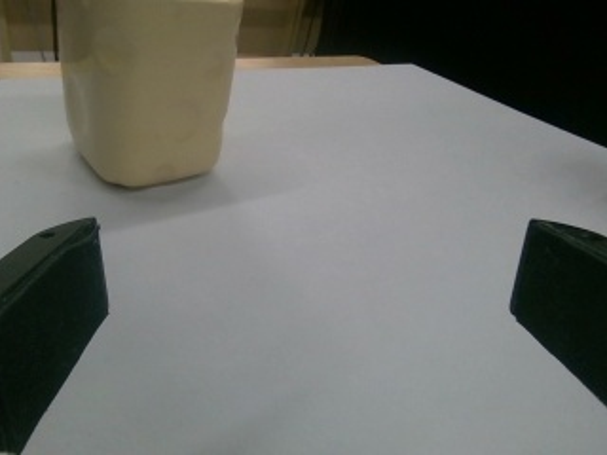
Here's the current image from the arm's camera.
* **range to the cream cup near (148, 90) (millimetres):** 208
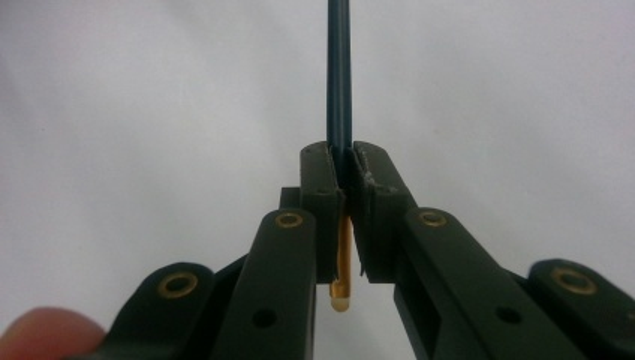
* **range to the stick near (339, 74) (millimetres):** 90
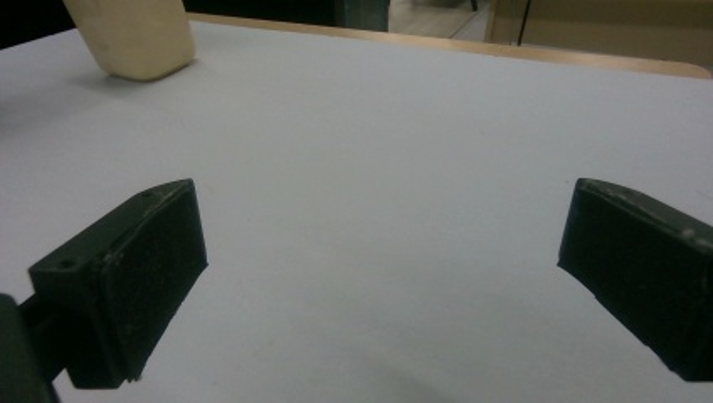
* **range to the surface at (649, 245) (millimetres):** 69
